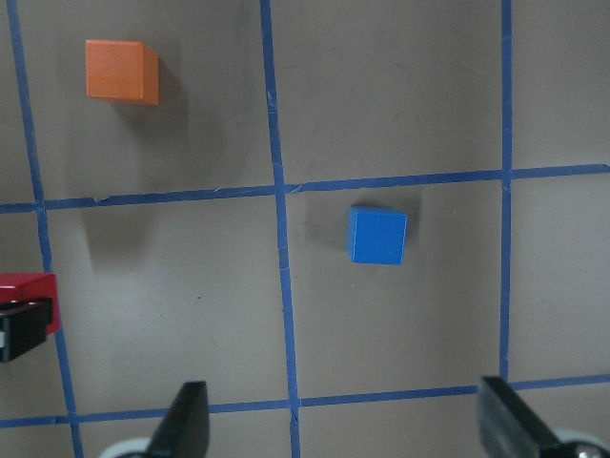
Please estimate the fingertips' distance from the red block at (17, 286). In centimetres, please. 29.8
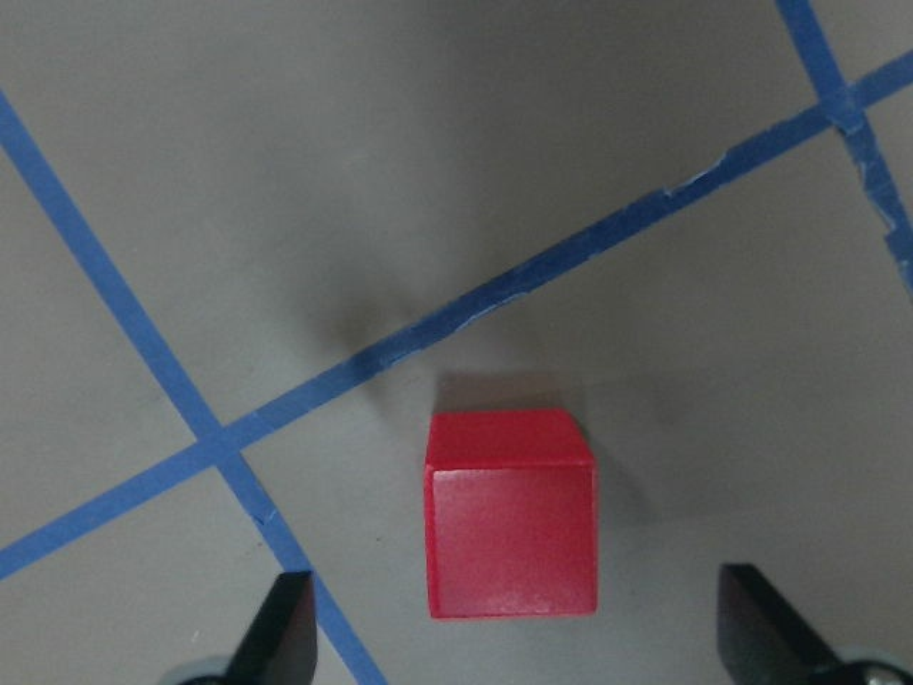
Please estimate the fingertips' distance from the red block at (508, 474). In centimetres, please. 3.3
